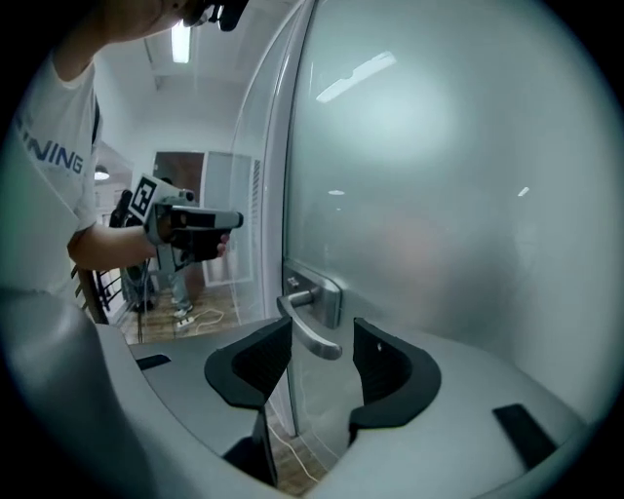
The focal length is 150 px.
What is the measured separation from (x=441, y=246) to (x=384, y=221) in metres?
0.059

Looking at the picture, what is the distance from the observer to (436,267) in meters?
0.102

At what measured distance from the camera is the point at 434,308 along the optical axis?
4.02 inches

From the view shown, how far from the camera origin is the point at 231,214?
0.642 feet

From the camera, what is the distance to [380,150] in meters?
0.135

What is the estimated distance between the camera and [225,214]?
0.191m

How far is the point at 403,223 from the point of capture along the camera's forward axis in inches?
4.95

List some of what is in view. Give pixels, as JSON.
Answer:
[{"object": "lever handle", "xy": [307, 336]}, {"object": "ceiling lamp", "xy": [180, 42]}, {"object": "glass door", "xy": [448, 195]}]

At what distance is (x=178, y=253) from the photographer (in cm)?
19.0

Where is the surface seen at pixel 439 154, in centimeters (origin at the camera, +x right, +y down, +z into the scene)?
(10.6, -7.9, 8.9)

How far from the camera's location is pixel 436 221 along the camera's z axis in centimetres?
10.1

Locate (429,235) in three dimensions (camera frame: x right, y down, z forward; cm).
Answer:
(9.9, -1.0, 10.6)
